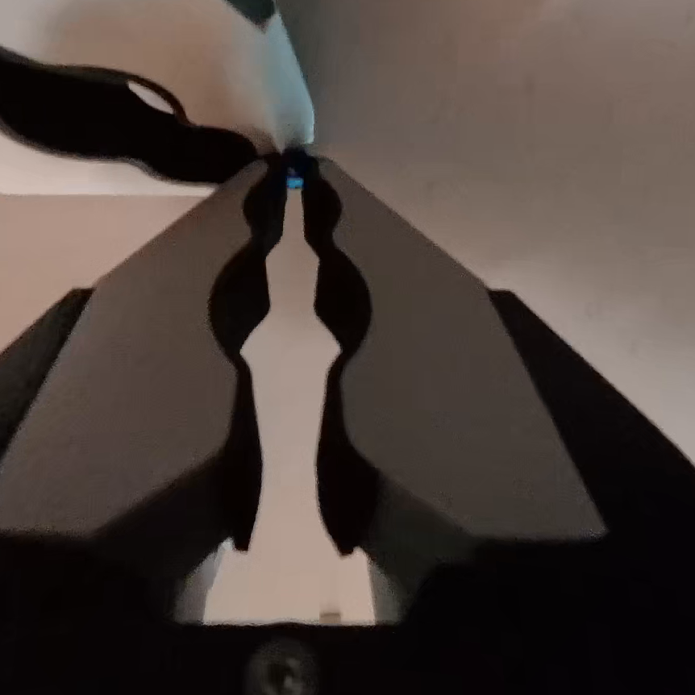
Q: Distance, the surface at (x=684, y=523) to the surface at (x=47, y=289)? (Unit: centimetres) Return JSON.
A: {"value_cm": 16.8}
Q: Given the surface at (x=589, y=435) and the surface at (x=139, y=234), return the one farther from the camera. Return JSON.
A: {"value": "surface at (x=139, y=234)"}
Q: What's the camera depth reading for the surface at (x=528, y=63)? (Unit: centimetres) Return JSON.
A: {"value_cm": 14.2}
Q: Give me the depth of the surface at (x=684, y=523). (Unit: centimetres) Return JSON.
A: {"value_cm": 7.3}
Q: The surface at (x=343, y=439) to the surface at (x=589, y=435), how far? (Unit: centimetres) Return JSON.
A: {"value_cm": 2.8}
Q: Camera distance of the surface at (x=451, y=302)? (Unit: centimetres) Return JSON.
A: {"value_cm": 9.6}
